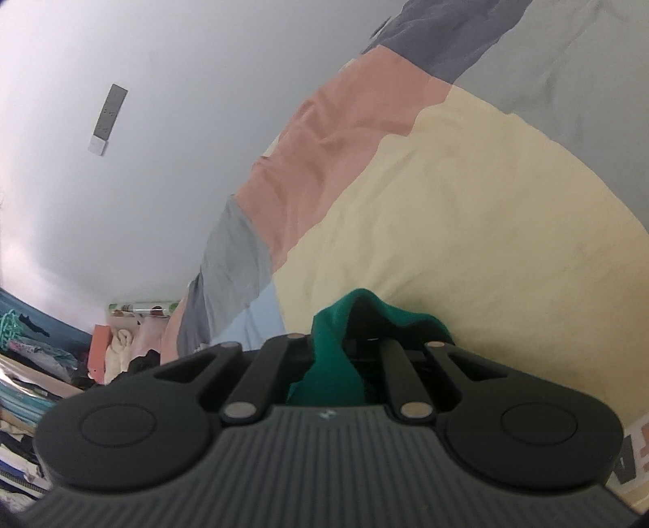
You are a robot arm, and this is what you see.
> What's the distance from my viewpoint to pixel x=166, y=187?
125cm
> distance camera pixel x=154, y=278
153cm
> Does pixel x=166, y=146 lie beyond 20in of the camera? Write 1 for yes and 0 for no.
1
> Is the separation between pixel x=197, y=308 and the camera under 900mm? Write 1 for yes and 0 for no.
1
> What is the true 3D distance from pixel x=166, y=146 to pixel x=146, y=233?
49cm
